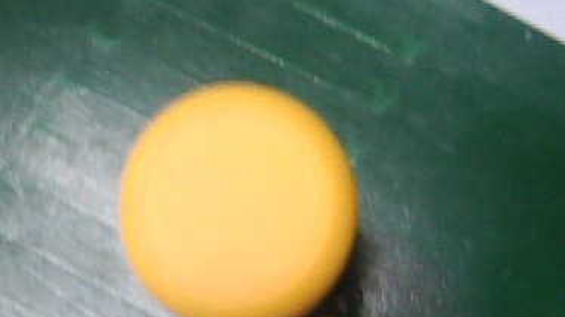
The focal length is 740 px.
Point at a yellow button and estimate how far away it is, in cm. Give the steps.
Position in the image: (239, 200)
Endpoints: (121, 209), (357, 209)
Size in the image = 357 − 121 = 236 px
Real size ≈ 3.8 cm
Depth = focal length × real size / size in the image = 740 × 3.8 / 236 = 11.9 cm
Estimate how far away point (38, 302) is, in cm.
19.0
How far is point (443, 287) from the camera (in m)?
0.186
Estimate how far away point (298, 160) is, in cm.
11.7
